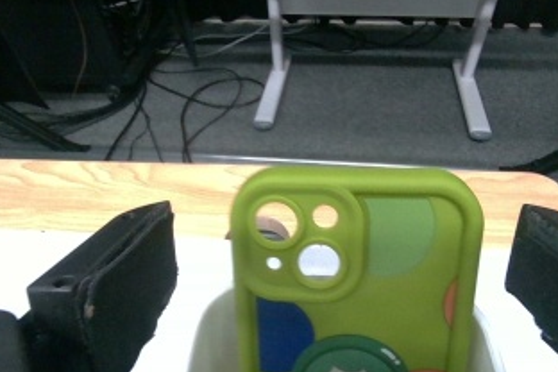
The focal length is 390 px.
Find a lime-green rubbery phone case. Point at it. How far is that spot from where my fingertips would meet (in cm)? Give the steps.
Where the fingertips would meet: pixel (332, 230), depth ≈ 11.2 cm
Lime-green rubbery phone case: pixel (356, 287), depth ≈ 12.3 cm
Ahead = object depth − fingertip depth = 12.3 − 11.2 = 1.1 cm
Right of the fingertips ≈ 0.9 cm
Down from the fingertips ≈ 1.9 cm
Distance = √(ahead² + right² + down²) = √(1.1² + 0.9² + 1.9²) = 2.4 cm
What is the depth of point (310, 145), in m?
1.36
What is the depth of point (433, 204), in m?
0.12
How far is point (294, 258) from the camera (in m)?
0.12
